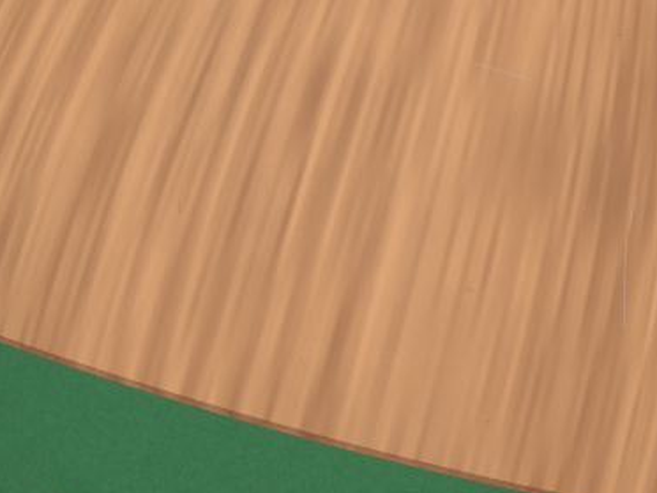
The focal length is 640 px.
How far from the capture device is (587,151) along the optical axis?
17.9 centimetres

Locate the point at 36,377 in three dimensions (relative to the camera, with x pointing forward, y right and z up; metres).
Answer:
(1.041, -0.520, -0.220)

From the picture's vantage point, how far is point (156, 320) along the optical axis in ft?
0.55

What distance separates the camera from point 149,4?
19.0 centimetres

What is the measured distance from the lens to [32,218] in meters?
0.17

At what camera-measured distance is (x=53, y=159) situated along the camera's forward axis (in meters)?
0.18

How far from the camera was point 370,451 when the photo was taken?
0.16m

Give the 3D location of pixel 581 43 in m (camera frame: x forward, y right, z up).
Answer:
(0.187, 0.079, 0.066)

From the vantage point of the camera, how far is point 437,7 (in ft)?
0.62

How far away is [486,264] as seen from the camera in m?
0.17

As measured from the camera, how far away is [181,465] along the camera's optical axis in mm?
1011
